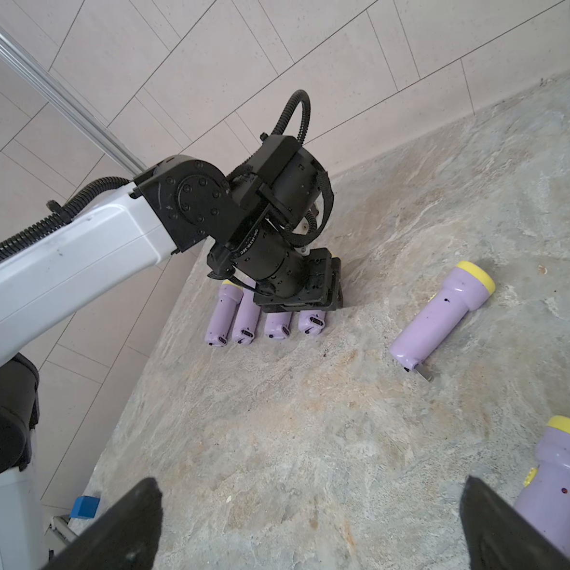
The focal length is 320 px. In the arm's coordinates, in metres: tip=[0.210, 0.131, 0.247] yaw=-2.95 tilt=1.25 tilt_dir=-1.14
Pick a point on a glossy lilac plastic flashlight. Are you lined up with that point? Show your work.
Glossy lilac plastic flashlight: pixel (469, 286)
Going straight down, the gripper lands at: (493, 563)
Offset right in the picture ≈ 0.057 m, ignoring height (the point only appears left of the landing spot because of the viewpoint)
Offset up in the picture ≈ 0.208 m
Picture right, in the arm's axes = (cos(yaw), sin(yaw)) = (cos(-2.95), sin(-2.95)) = (-0.982, -0.190)
Picture up, in the arm's axes = (-sin(yaw), cos(yaw)) = (0.190, -0.982)
Move = offset right * picture right + offset up * picture up = 0.057 * (-0.982, -0.190) + 0.208 * (0.190, -0.982) = (-0.016, -0.215) m
New position = tip + move = (0.210, 0.131) + (-0.016, -0.215) = (0.194, -0.084) m
Distance to move = sqrt((-0.016)^2 + (-0.215)^2) = 0.216 m
Lined up (within 0.02 m)? 0.216 >= 0.02, so no
